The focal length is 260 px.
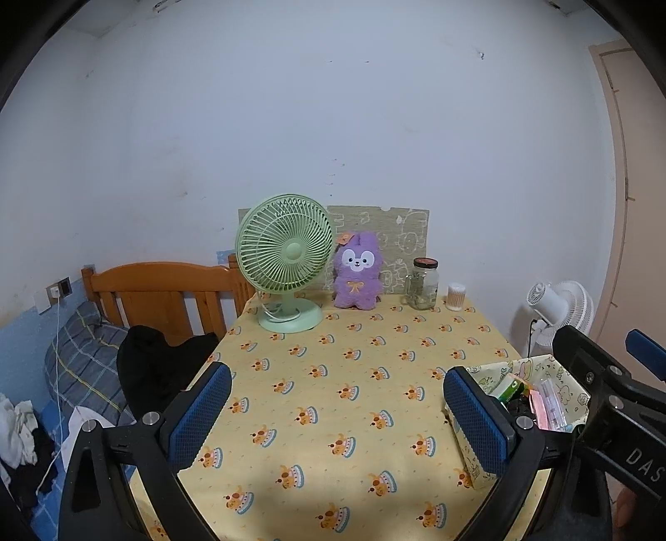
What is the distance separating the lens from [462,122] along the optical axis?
61.6 centimetres

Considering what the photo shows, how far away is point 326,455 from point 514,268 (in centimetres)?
88.9

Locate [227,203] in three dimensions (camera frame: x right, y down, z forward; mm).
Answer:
(-346, -282, 737)

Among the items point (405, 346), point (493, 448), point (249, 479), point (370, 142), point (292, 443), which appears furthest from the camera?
point (370, 142)

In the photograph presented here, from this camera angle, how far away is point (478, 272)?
2.627ft

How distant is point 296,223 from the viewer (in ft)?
1.641

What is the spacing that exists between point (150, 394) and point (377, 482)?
2.450ft

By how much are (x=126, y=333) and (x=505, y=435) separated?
4.170 ft

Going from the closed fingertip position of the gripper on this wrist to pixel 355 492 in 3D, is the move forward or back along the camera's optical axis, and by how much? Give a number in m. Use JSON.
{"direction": "forward", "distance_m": 0.116}

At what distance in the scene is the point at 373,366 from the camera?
1.618 feet

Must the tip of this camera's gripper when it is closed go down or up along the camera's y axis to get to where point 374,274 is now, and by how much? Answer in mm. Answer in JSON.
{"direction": "up", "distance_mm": 83}

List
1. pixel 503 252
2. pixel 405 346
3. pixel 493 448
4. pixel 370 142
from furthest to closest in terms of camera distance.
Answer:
pixel 503 252 > pixel 370 142 > pixel 405 346 > pixel 493 448

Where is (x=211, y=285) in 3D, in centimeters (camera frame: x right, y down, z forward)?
(-42.6, -2.1, 80.8)

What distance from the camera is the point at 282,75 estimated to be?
577 millimetres

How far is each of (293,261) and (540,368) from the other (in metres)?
0.516

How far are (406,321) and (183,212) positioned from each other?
79.7cm

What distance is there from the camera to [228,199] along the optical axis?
732 millimetres

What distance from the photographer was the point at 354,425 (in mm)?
355

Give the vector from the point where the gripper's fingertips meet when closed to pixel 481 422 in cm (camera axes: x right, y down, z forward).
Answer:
(5.2, 1.2, -5.8)

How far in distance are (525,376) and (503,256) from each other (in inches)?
23.55

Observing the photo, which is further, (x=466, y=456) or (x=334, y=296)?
(x=334, y=296)

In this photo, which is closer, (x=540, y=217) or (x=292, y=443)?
(x=292, y=443)

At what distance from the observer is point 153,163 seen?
671 millimetres

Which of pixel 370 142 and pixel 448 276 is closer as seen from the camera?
pixel 370 142

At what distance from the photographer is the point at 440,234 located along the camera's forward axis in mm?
761

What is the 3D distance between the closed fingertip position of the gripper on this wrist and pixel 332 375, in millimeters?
361

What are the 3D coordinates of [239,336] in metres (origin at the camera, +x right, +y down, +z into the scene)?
(-0.234, 0.111, 0.590)
